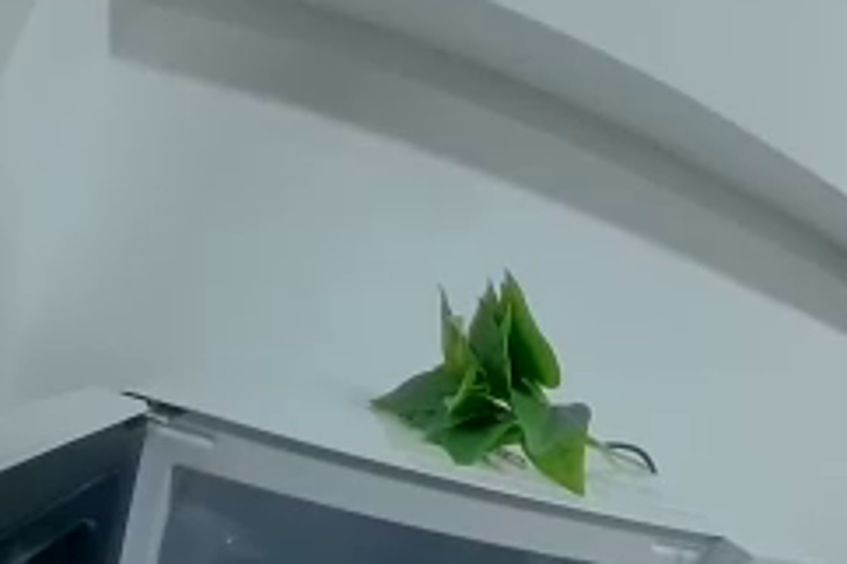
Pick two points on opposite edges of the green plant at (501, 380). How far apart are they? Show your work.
True size ≈ 11.4 cm
Edge pixels: (443, 342), (590, 437)
Size in the image = √((590 - 443)² + (437 - 342)²) = 175 px
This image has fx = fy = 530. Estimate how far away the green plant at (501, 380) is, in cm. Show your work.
Distance from the camera = focal length · true size / size in the image = 530 · 11.4 / 175 = 34.5 cm
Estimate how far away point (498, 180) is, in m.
0.707
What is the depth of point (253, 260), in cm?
65.0
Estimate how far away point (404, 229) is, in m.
0.685
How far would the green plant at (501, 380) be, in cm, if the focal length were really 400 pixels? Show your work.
Distance from the camera = focal length · true size / size in the image = 400 · 11.4 / 175 = 26.1 cm
